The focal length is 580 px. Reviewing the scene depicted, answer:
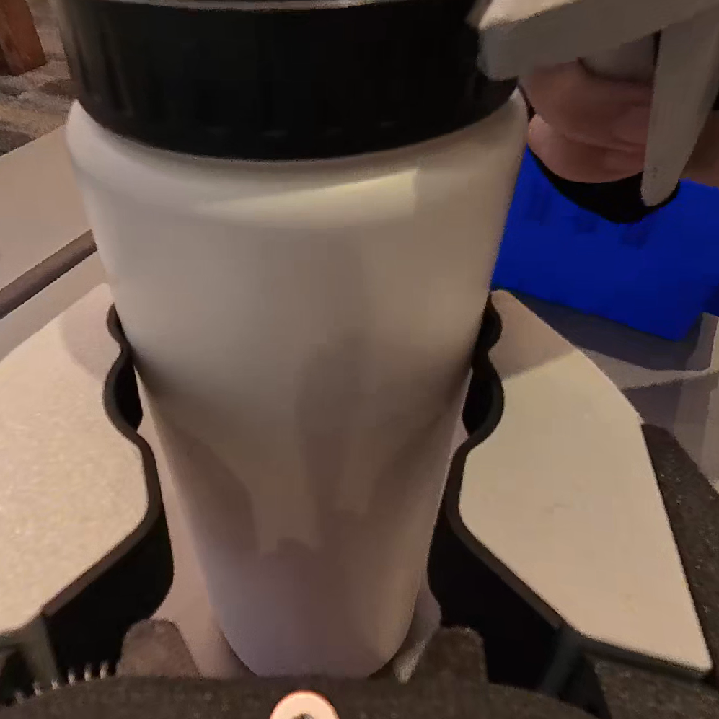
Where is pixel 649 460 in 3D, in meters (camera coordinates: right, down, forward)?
(0.041, 0.013, 0.087)

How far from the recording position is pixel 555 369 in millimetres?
104

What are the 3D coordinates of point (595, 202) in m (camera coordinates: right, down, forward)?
(0.070, -0.049, 0.179)

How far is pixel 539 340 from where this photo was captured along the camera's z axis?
111 mm

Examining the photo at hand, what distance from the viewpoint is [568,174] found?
170mm

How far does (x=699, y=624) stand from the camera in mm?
68

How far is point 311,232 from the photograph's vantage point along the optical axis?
6.9cm

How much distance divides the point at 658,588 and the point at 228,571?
9.5 cm

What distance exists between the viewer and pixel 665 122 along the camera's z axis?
0.09m

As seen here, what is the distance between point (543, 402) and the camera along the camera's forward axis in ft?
0.32

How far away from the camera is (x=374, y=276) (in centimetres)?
7.6

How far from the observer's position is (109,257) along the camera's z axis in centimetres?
8.5

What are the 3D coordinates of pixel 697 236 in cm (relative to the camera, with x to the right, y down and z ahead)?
(15.1, -5.8, 27.5)
